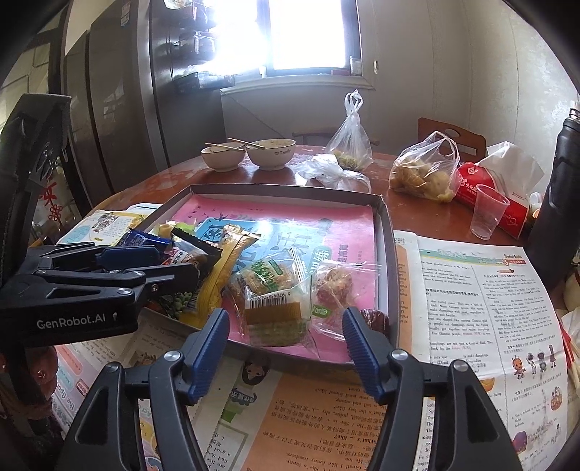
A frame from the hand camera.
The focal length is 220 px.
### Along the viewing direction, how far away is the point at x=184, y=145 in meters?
0.933 metres

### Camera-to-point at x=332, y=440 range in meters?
0.105 metres

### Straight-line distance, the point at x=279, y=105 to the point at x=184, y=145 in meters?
0.604 metres

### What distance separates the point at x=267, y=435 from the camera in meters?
0.111 metres

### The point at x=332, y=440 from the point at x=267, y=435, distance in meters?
0.043 metres

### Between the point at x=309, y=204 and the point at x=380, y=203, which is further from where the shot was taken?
The point at x=309, y=204

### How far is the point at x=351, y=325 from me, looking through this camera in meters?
0.102 metres

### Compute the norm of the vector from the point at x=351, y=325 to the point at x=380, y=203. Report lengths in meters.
0.208 metres

